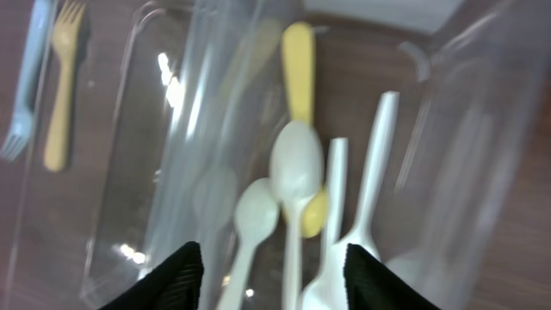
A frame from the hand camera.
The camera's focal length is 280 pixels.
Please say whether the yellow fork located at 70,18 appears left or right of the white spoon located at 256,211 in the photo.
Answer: Left
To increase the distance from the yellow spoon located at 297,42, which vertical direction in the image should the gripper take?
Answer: Down
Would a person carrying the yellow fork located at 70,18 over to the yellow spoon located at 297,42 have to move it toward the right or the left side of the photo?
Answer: Right
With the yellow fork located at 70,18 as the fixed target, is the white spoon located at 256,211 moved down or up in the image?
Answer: Up
